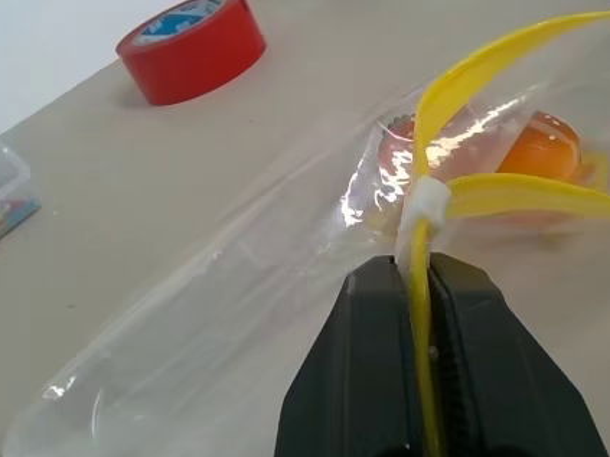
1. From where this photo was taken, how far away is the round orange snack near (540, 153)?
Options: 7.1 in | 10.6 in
7.1 in
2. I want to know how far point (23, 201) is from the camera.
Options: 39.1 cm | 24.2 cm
39.1 cm
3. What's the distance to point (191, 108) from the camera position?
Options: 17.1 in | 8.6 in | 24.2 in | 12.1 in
17.1 in
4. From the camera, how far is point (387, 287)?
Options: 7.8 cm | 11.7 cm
7.8 cm
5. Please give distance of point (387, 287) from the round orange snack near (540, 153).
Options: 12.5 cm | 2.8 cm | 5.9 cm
12.5 cm
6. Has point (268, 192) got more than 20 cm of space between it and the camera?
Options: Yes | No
Yes
